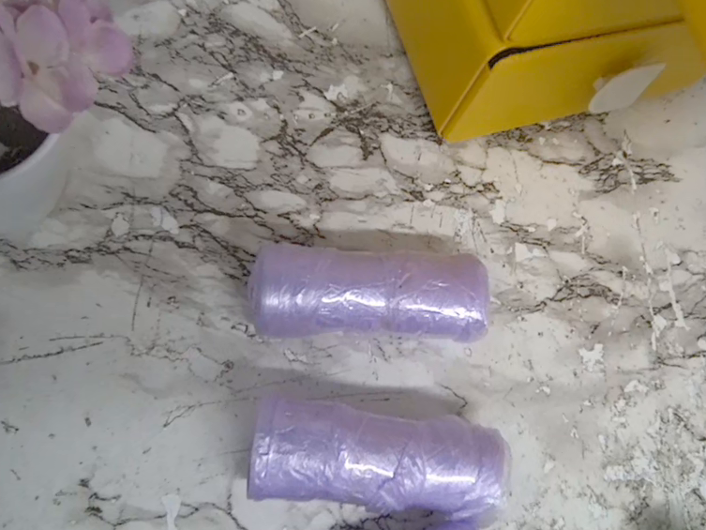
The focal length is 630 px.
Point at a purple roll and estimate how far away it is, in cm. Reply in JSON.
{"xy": [316, 290], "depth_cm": 25.2}
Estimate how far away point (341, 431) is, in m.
0.237
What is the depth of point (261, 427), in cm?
23.0
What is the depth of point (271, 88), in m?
0.307
